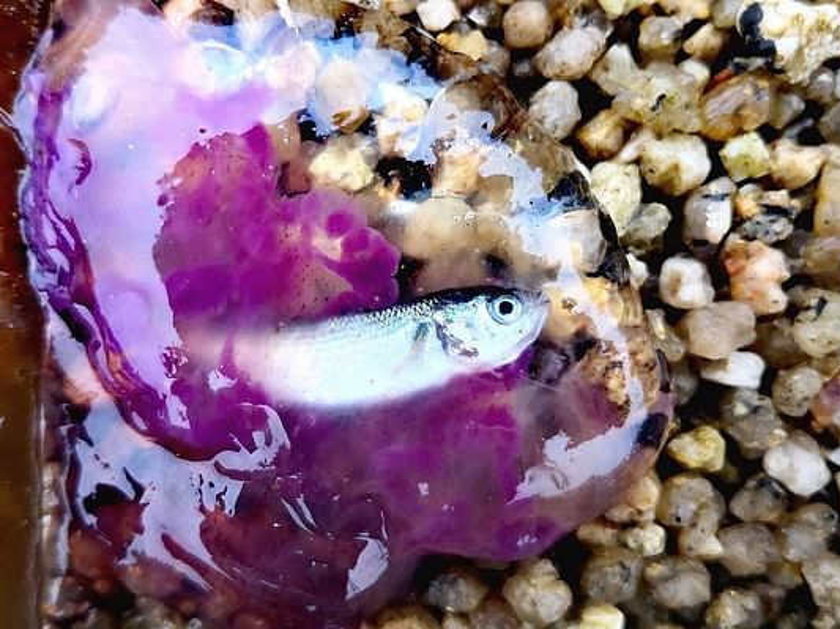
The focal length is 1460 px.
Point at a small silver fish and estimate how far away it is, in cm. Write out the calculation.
Position in the image: (391, 347)
Opposite edges: (249, 375), (546, 316)
Size in pixels = √((546 − 249)² + (375 − 316)²) = 303 px
Actual size ≈ 2.6 cm
Distance from the camera = focal length × actual size ÷ size in pixels = 1460 × 2.6 ÷ 303 = 12.5 cm
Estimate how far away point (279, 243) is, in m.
0.12
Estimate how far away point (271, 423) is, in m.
0.12
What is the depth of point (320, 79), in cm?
12.4
